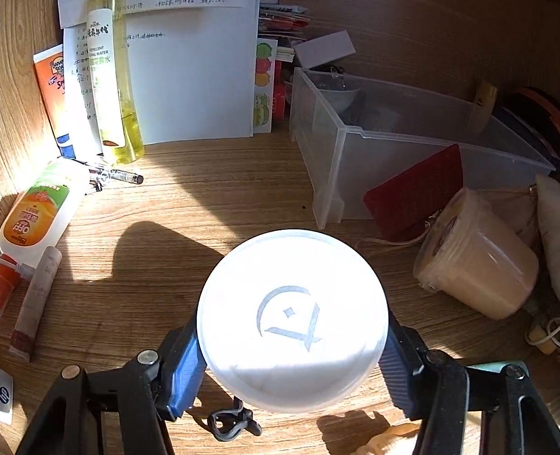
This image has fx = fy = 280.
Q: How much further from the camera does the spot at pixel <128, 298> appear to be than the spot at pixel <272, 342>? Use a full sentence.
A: Relative to the spot at pixel <272, 342>, the spot at pixel <128, 298> is further back by 64 mm.
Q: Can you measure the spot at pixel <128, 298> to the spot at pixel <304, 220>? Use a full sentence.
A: The spot at pixel <128, 298> and the spot at pixel <304, 220> sit about 132 mm from each other.
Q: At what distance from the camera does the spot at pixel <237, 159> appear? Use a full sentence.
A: The spot at pixel <237, 159> has a depth from the camera of 265 mm.
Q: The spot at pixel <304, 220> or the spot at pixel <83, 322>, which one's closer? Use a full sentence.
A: Between the spot at pixel <83, 322> and the spot at pixel <304, 220>, the one closer to the camera is the spot at pixel <83, 322>.
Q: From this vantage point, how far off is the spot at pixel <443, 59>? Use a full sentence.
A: The camera is separated from the spot at pixel <443, 59> by 354 mm.
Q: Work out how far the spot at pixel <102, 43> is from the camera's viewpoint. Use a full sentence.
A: The spot at pixel <102, 43> appears at a camera distance of 165 mm.
